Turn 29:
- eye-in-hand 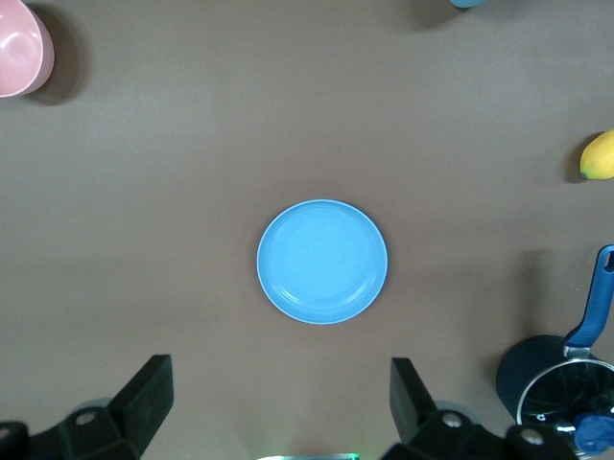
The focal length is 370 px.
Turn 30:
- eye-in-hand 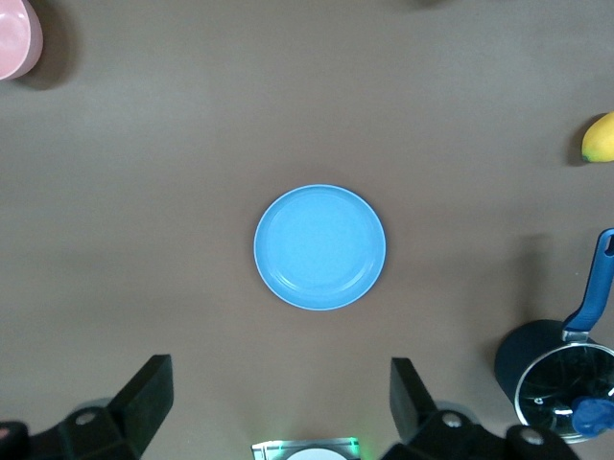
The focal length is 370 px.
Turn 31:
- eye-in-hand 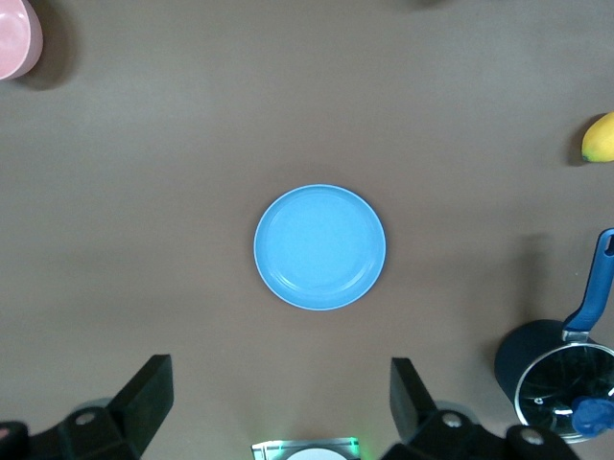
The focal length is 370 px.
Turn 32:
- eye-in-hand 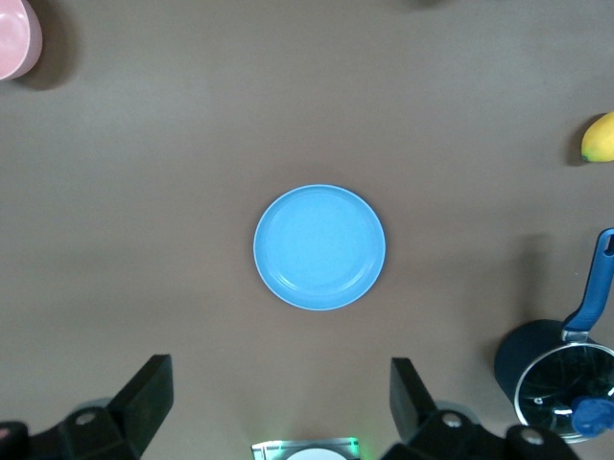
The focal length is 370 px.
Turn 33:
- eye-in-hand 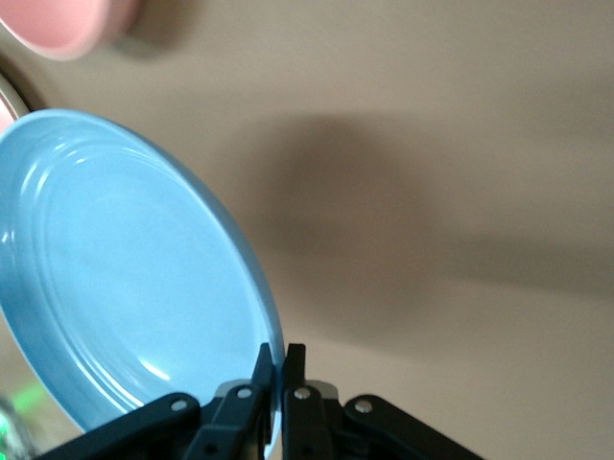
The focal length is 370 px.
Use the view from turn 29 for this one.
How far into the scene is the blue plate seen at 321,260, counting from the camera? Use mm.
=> 576 mm from the camera.
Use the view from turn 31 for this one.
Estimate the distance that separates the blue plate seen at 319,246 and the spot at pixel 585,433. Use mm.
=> Roughly 446 mm.
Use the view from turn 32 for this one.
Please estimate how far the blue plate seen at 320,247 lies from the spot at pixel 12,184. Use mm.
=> I'd say 484 mm.
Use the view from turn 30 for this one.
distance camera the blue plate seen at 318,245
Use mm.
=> Maybe 571 mm.
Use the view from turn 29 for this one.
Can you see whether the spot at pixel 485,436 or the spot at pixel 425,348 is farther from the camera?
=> It's the spot at pixel 425,348.
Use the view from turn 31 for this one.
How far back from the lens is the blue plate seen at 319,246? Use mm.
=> Approximately 571 mm.
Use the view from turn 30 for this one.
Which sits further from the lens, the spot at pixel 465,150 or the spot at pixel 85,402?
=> The spot at pixel 85,402 lies farther out.
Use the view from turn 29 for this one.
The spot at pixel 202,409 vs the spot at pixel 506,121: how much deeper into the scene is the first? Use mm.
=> Approximately 113 mm.
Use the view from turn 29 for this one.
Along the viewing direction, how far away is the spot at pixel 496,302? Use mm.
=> About 592 mm from the camera.
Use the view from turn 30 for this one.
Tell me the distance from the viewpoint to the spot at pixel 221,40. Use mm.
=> That's 512 mm.
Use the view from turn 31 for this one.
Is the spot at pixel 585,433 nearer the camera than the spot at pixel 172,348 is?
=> Yep
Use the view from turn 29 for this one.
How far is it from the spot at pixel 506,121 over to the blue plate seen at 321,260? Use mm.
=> I'd say 338 mm.
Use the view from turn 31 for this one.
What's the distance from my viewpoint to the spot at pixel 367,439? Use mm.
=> I'd say 665 mm.
